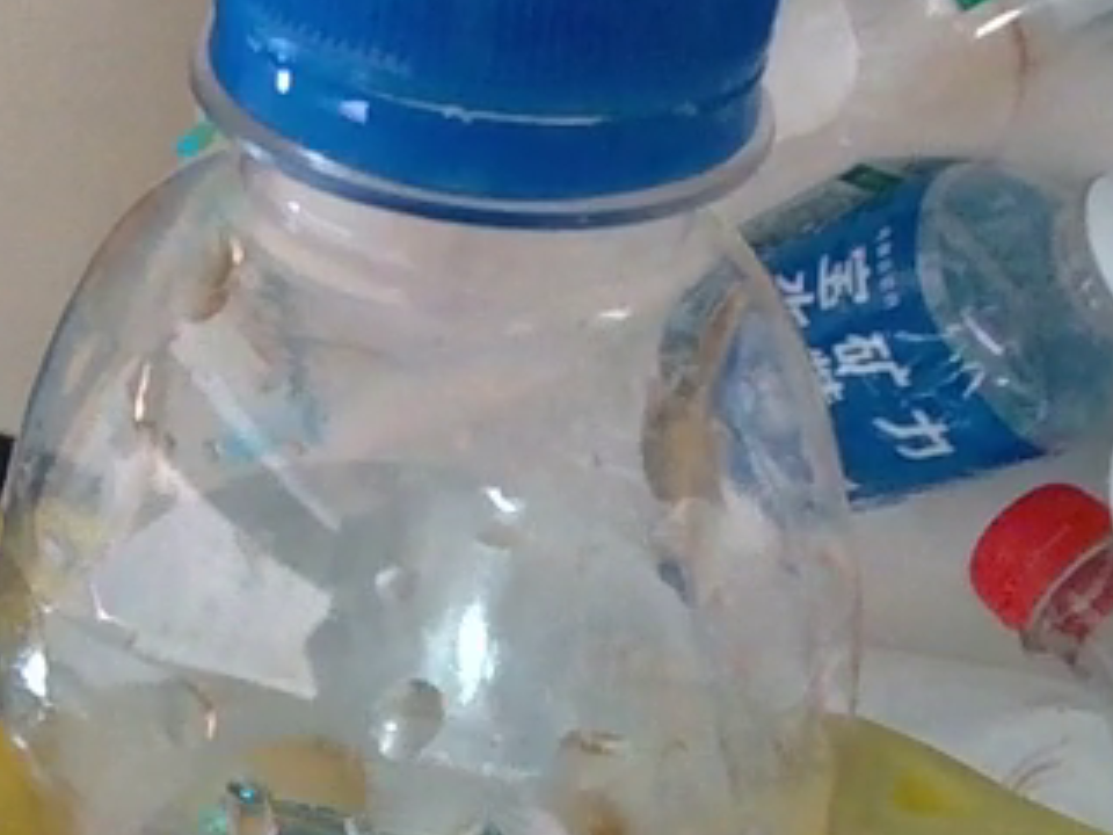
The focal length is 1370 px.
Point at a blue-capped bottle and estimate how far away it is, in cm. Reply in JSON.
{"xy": [443, 523], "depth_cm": 7.1}
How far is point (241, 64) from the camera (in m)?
0.071
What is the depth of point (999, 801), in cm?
8.0
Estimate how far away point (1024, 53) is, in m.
0.305
